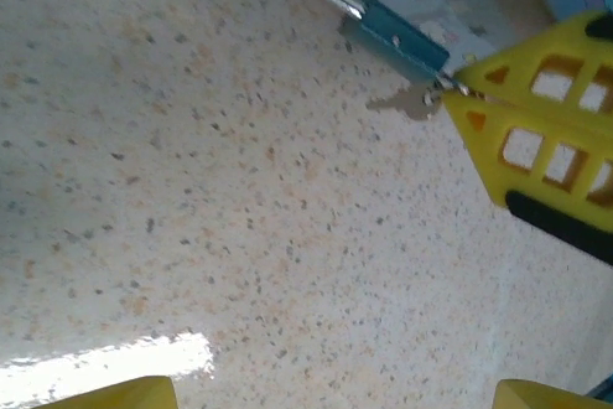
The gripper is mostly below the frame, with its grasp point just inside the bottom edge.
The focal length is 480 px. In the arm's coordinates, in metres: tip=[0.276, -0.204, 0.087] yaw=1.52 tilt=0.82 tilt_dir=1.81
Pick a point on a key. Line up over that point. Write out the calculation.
Key: at (404, 105)
Going straight down, the gripper lands at: (153, 292)
Gap right in the picture ≈ 0.117 m
Gap up in the picture ≈ 0.052 m
Picture right, in the arm's axes = (cos(yaw), sin(yaw)) = (cos(1.52), sin(1.52)) = (0.051, 0.999)
Picture up, in the arm's axes = (-sin(yaw), cos(yaw)) = (-0.999, 0.051)
Move = gap right × picture right + gap up × picture up = 0.117 × (0.051, 0.999) + 0.052 × (-0.999, 0.051) = (-0.046, 0.120) m
Goal = tip + move = (0.276, -0.204) + (-0.046, 0.120) = (0.230, -0.084) m
Length of the move = √((-0.046)² + 0.120²) = 0.129 m
Lined up already (within 0.02 m)? 0.129 ≥ 0.02, so no
